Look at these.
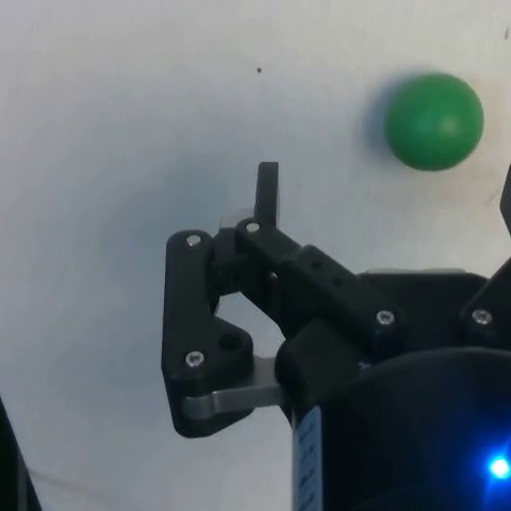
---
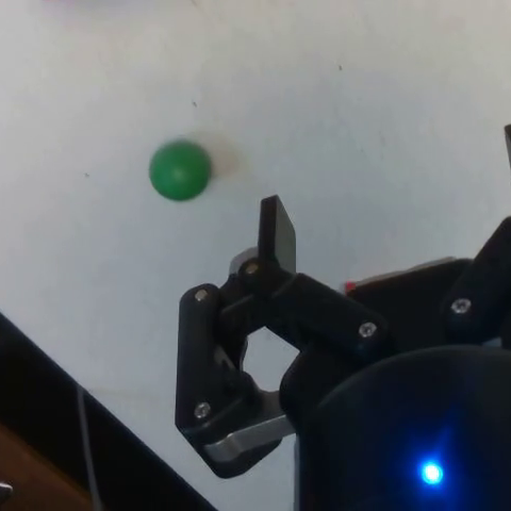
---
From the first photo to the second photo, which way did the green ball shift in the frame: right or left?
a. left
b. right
a
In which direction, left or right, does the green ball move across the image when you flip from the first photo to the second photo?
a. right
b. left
b
